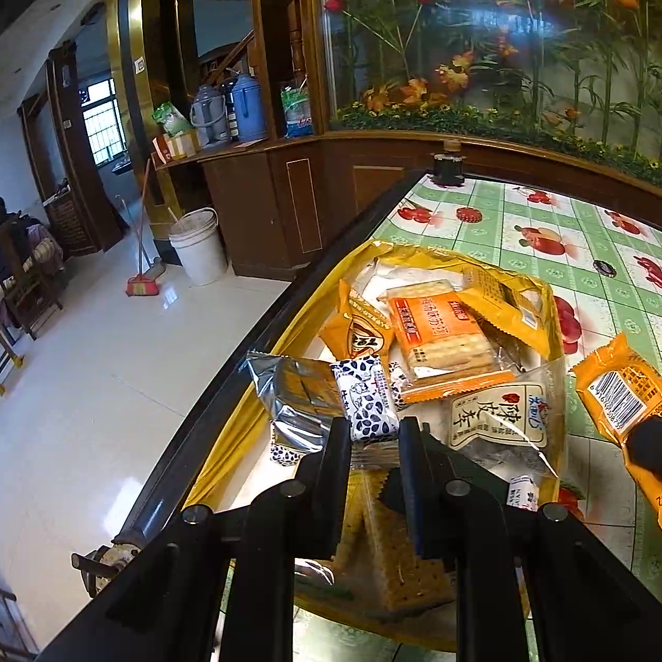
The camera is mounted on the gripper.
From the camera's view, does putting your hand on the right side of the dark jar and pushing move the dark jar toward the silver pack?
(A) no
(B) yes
B
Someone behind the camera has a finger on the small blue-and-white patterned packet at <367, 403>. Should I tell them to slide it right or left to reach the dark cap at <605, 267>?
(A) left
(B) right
B
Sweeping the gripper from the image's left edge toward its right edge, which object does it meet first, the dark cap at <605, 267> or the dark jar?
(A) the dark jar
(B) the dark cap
A
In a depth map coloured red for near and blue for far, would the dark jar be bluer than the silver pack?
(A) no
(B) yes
B
